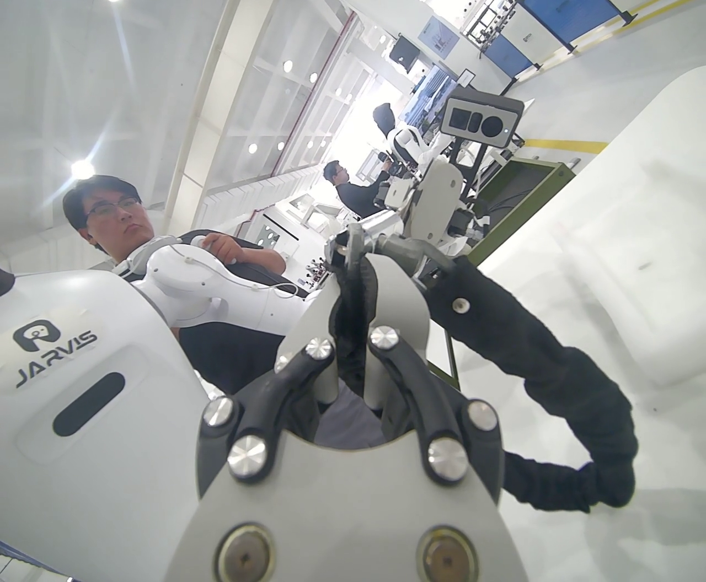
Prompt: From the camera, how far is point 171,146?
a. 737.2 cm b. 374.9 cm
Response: b.

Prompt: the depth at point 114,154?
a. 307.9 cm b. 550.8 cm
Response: a.

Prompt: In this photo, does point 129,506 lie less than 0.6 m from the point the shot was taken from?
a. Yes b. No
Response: a.

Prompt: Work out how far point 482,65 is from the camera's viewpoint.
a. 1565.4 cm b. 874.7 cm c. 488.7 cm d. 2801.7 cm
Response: c.

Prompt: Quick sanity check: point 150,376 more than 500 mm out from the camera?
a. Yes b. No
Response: b.

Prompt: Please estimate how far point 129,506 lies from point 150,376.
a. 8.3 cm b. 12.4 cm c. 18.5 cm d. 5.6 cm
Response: b.

